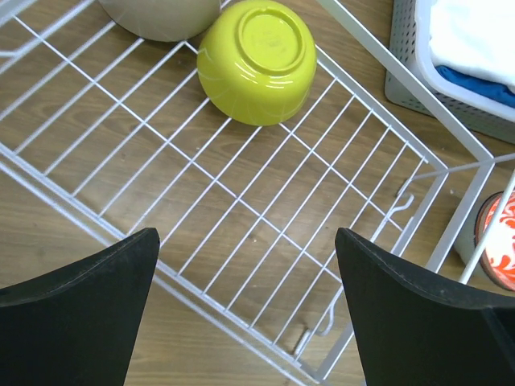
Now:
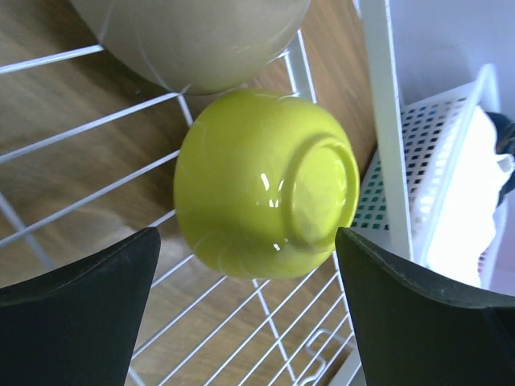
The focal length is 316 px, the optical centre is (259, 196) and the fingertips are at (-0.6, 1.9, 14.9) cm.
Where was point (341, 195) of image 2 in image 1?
[291, 34]
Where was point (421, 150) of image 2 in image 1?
out of view
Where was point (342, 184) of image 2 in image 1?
[287, 30]
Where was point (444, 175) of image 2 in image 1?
out of view
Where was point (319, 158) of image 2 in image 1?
[257, 23]
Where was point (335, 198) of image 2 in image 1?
[286, 38]
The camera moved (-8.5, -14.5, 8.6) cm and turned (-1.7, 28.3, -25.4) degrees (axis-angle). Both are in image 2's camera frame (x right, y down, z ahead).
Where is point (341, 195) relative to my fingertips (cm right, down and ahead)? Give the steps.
Same point in image 1: (291, 34)
Lens distortion: small
Without the rotation = (291, 34) rotated by (1.7, -28.3, 25.4) degrees = (208, 15)
Parallax in y = 15 - 195 = -180 px
Pixels from centre = 15 - 196 = -181 px
Depth = (focal length * move down - pixels from centre * move ahead) / parallax = (316 * (-14.5) - (-181) * 8.6) / (-180) = (-4582 - (-1556.6)) / (-180) = -3025.4 / (-180) = 16.8 cm
Right of the camera = (x - centre x) * depth / focal length = (341 - 259) * 16.8 / 316 = 4.4 cm
Down from the camera = (y - centre y) * depth / focal length = (195 - 196) * 16.8 / 316 = -0.1 cm
From the fingertips = (right, down, depth) - fingertips = (4.4, -0.1, 16.8) - (-0.6, 1.9, 14.9) = (5.0, -2.0, 1.9) cm
Is that point where the fingertips would close? no
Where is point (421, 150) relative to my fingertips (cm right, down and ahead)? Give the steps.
Same point in image 1: out of view, so can't triangulate
Depth by eye ~ 32.1 cm
Right of the camera = (x - centre x) * depth / focal length = (421 - 259) * 32.1 / 316 = 16.5 cm
Down from the camera = (y - centre y) * depth / focal length = (150 - 196) * 32.1 / 316 = -4.7 cm
From the fingertips = (right, down, depth) - fingertips = (16.5, -4.7, 32.1) - (-0.6, 1.9, 14.9) = (17.1, -6.6, 17.2) cm
Is that point where the fingertips would close? no
